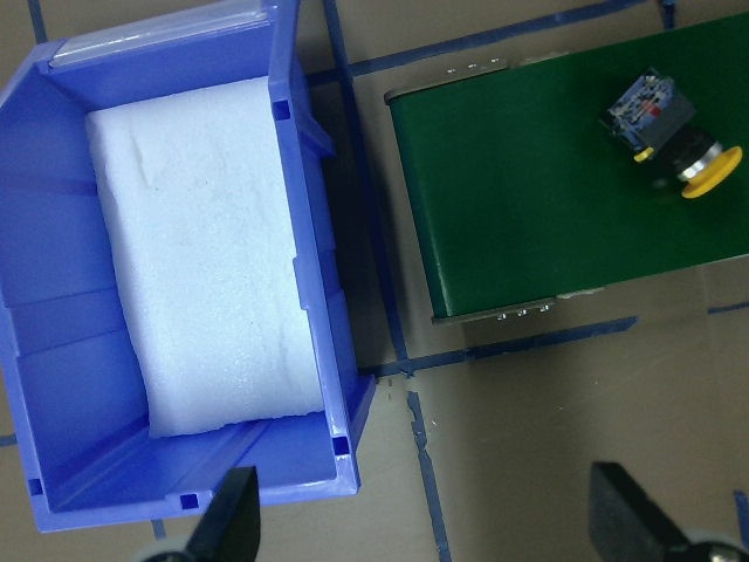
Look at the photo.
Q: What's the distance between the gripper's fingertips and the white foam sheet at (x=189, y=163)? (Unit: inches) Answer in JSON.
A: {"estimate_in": 13.0}
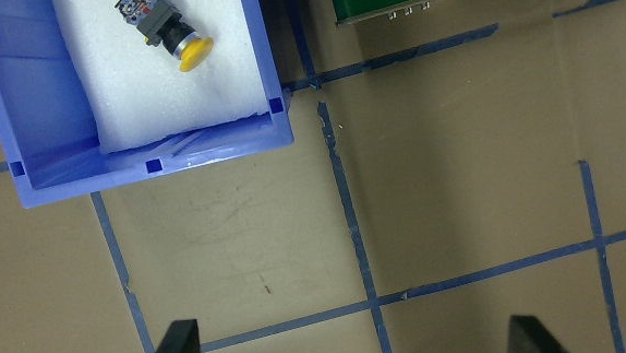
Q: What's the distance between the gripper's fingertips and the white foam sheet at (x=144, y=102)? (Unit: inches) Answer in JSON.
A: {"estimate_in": 14.0}
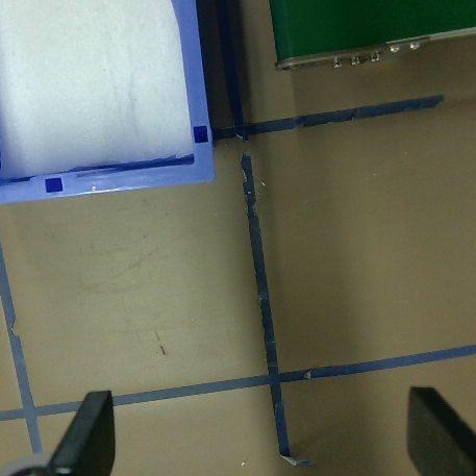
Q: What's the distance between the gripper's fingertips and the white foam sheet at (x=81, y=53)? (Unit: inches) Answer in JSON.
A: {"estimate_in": 13.1}
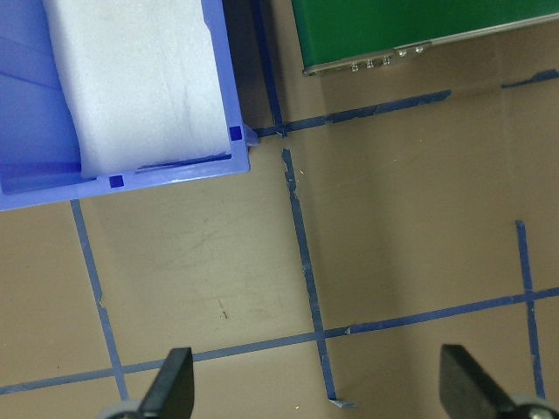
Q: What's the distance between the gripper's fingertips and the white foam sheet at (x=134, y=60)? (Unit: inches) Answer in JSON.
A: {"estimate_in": 13.8}
